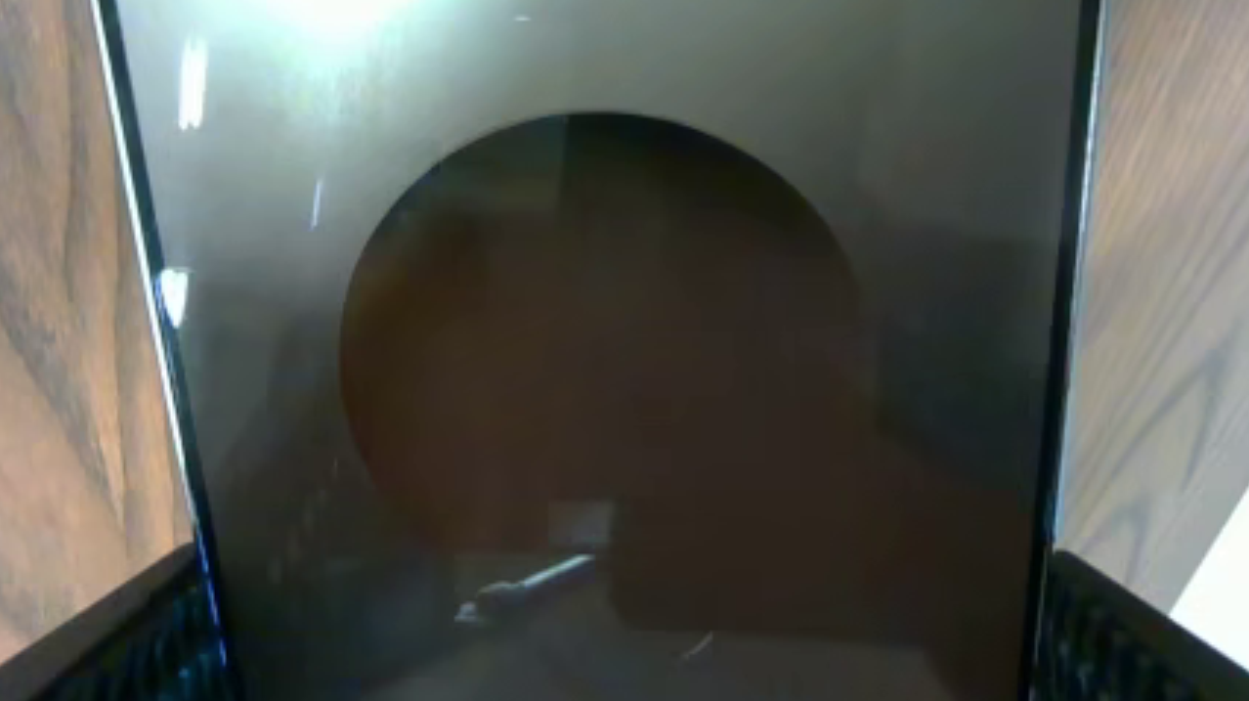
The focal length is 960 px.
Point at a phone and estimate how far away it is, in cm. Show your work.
Position in the image: (599, 19)
Edges: (145, 266), (1077, 266)
Span in the image = 1077 - 145 = 932 px
Actual span ≈ 7.7 cm
Distance from the camera = focal length · actual span / span in the image = 960 · 7.7 / 932 = 7.9 cm
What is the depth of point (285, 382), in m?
0.082
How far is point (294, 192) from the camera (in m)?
0.077
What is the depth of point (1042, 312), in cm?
7.8
